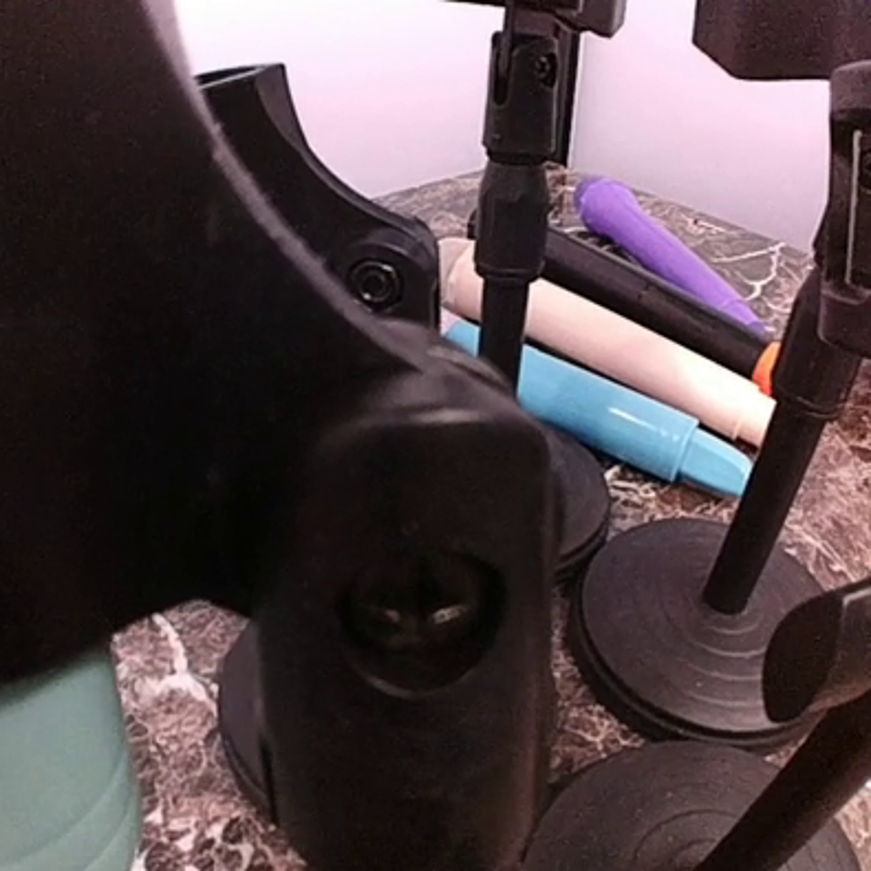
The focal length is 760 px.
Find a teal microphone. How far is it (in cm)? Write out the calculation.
Position in the image: (614, 417)
Opposite edges: (616, 457), (643, 397)
Size in the image = sqrt((643 - 616)^2 + (457 - 397)^2) = 66 px
Physical size: about 3.1 cm
Depth = focal length * physical size / size in the image = 760 * 3.1 / 66 = 35.7 cm
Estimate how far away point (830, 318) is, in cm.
10.5
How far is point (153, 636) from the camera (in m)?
0.269
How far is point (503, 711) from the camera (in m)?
0.063
